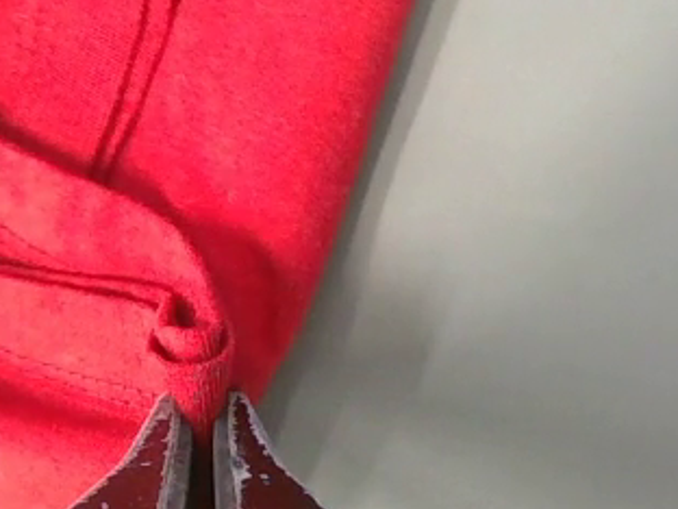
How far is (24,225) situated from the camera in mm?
154

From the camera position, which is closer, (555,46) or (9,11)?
(555,46)

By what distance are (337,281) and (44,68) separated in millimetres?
66

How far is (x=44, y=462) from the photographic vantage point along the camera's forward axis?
0.151 m

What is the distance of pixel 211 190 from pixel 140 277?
0.066ft

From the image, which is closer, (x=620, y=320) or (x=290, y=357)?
(x=620, y=320)

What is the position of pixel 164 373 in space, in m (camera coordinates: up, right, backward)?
(-0.020, -0.029, -0.139)

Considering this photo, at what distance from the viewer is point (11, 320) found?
15.5 cm

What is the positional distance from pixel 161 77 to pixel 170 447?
0.066 metres

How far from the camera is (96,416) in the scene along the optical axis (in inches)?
5.95

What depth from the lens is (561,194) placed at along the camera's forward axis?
132mm

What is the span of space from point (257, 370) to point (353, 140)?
42 mm

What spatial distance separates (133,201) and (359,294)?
0.042 metres

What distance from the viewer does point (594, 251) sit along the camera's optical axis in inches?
5.14

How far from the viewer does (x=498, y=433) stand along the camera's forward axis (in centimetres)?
13.8

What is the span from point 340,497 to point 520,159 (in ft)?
0.215

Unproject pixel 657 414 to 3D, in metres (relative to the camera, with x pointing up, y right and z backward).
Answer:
(-0.023, 0.046, -0.128)

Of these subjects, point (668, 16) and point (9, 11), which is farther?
point (9, 11)

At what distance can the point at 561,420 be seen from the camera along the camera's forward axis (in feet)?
0.440

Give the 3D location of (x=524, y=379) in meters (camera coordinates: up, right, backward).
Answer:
(-0.020, 0.028, -0.136)

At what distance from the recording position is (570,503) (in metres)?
0.134
